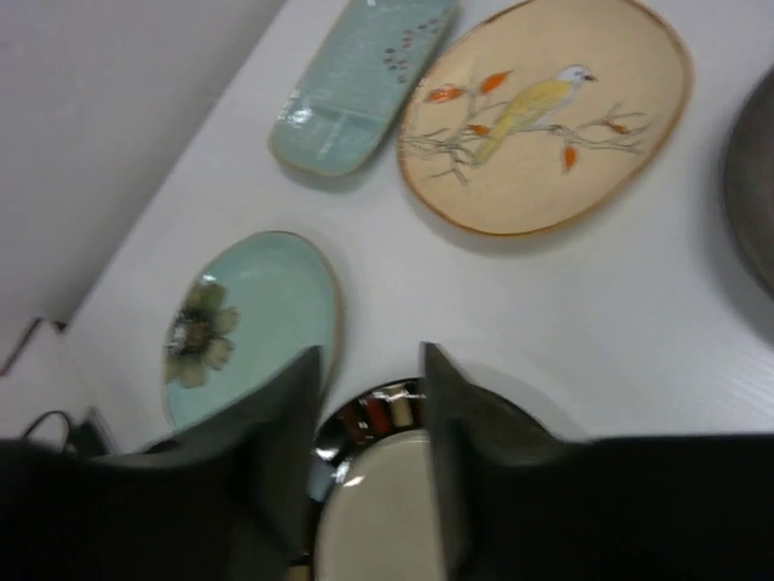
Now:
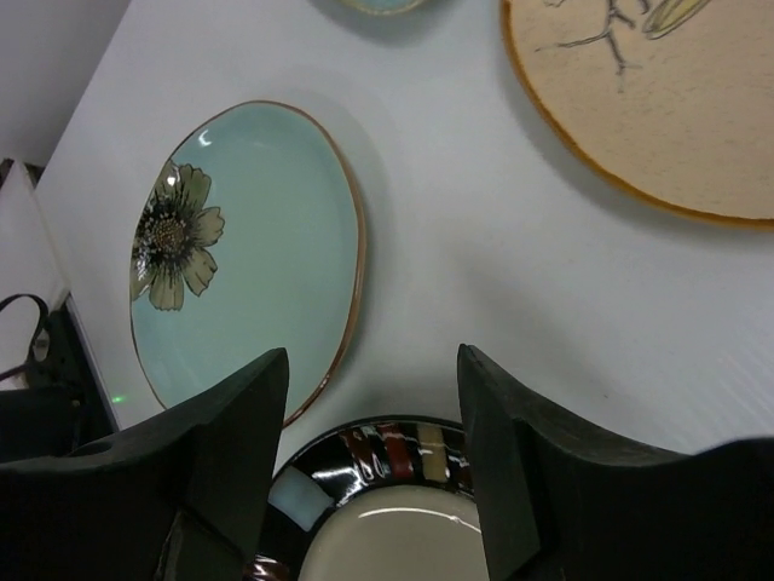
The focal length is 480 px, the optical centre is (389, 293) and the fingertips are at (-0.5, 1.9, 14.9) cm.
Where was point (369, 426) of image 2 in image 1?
[356, 402]
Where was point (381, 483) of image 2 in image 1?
[368, 443]
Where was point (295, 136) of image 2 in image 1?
[291, 250]
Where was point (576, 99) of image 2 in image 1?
[444, 198]
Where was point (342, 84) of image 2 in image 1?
[316, 218]
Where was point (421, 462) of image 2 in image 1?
[392, 415]
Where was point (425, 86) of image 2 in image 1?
[365, 211]
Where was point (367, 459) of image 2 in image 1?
[357, 427]
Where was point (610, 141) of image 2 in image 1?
[464, 213]
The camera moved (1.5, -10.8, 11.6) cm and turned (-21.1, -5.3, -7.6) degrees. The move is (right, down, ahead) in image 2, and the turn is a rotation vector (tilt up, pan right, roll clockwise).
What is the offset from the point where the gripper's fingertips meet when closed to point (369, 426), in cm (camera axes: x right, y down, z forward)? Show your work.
Same point in image 1: (356, 402)
Lens distortion: small
Without the rotation = (356, 402) rotated by (21.1, 5.3, 7.6) degrees = (399, 221)
Shift in y = 221 − 426 = -205 px
Pixels from centre = 221 − 293 = -72 px
Depth = (focal length × move down − pixels from centre × move ahead) ÷ shift = (480 × (-10.8) − (-72) × 11.6) ÷ (-205) = (-5184 − (-835.2)) ÷ (-205) = -4348.8 ÷ (-205) = 21.2 cm
Right of the camera = (x − centre x) × depth ÷ focal length = (369 − 389) × 21.2 ÷ 480 = -0.9 cm
Down from the camera = (y − centre y) × depth ÷ focal length = (426 − 293) × 21.2 ÷ 480 = 5.9 cm
Offset = (right, down, depth) − fingertips = (-0.9, 5.9, 21.2) − (-0.5, 1.9, 14.9) = (-0.4, 4.0, 6.3) cm
If I closed now, would that point be between the fingertips? no
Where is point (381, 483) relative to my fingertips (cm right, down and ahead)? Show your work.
Same point in image 1: (368, 443)
Lens distortion: small
Without the rotation = (368, 443) rotated by (21.1, 5.3, 7.6) degrees = (405, 261)
Shift in y = 261 − 483 = -222 px
Pixels from centre = 261 − 293 = -32 px
Depth = (focal length × move down − pixels from centre × move ahead) ÷ shift = (480 × (-10.8) − (-32) × 11.6) ÷ (-222) = (-5184 − (-371.2)) ÷ (-222) = -4812.8 ÷ (-222) = 21.7 cm
Right of the camera = (x − centre x) × depth ÷ focal length = (381 − 389) × 21.7 ÷ 480 = -0.4 cm
Down from the camera = (y − centre y) × depth ÷ focal length = (483 − 293) × 21.7 ÷ 480 = 8.6 cm
Offset = (right, down, depth) − fingertips = (-0.4, 8.6, 21.7) − (-0.5, 1.9, 14.9) = (0.1, 6.7, 6.8) cm
If I closed now, would that point be between the fingertips? no
